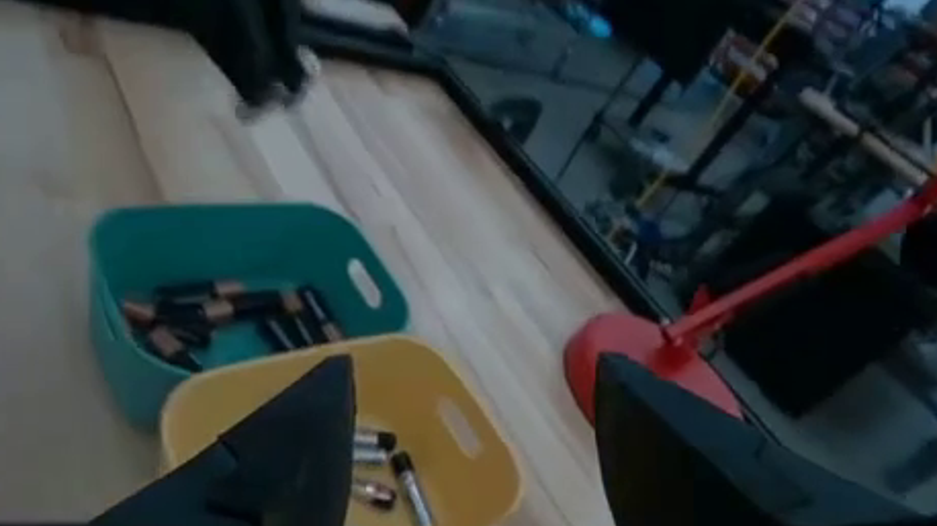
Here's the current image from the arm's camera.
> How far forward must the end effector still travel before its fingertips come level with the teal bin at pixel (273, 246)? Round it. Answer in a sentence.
Along the tool axis, the teal bin at pixel (273, 246) sits beyond the tool tip by 11 in.
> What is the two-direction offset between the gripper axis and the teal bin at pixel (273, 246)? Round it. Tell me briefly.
Go 4 in to the left and 3 in down.
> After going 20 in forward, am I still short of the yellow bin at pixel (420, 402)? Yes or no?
No.
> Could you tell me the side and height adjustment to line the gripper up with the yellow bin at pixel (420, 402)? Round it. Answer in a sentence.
To line the gripper up with the yellow bin at pixel (420, 402), it should move 0 in to the left and 5 in down.
